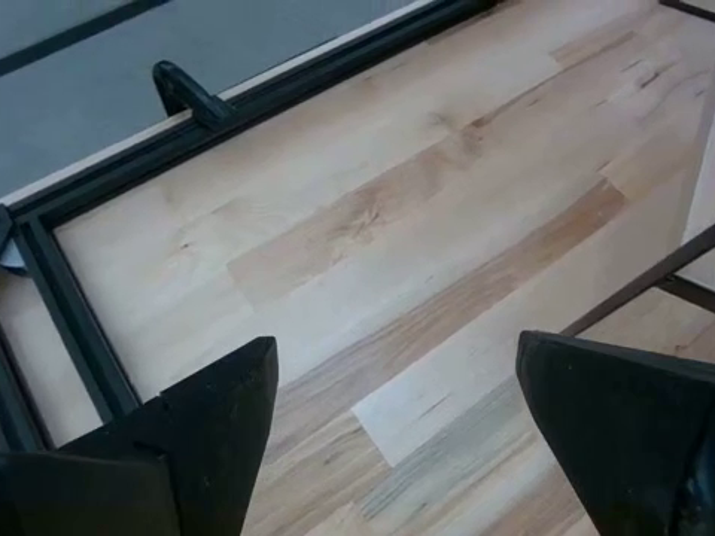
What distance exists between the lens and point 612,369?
76 millimetres

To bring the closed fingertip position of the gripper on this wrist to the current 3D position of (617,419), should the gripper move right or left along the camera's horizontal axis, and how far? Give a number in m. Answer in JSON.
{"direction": "right", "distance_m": 0.030}

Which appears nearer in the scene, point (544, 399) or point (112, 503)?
point (112, 503)

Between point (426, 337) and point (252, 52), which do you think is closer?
point (426, 337)

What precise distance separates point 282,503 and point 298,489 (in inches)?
0.47

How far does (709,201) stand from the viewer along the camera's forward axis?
205 millimetres

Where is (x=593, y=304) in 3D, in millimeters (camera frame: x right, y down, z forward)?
(166, 26, 341)

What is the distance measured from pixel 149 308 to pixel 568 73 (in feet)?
1.30

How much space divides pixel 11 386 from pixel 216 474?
0.26m

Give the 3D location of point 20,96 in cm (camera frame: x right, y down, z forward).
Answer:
(-94.8, -48.3, 133.2)

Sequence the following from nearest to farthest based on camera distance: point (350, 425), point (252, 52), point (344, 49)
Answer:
point (350, 425)
point (344, 49)
point (252, 52)

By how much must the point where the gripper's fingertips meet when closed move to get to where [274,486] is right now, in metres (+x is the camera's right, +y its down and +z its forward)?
(-0.057, 0.106, 0.166)

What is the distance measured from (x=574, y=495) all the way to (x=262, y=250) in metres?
0.25

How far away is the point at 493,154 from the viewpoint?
0.39 metres

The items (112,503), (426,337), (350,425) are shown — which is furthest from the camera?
(426,337)

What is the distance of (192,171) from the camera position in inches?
13.99

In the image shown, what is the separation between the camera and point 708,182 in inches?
8.21

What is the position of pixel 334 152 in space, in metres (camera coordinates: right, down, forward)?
(-0.018, -0.089, 0.374)

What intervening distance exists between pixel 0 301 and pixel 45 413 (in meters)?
0.08

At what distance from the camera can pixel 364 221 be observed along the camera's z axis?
35.3 cm

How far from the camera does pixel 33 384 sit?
11.16 inches

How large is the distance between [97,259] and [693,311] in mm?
418

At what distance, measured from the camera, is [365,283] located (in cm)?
33.4

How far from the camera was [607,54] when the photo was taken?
440mm

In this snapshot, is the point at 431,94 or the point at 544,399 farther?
the point at 431,94

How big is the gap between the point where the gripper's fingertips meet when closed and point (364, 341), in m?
0.21

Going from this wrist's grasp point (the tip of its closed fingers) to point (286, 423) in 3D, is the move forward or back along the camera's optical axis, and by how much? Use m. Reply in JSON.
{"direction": "forward", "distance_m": 0.181}
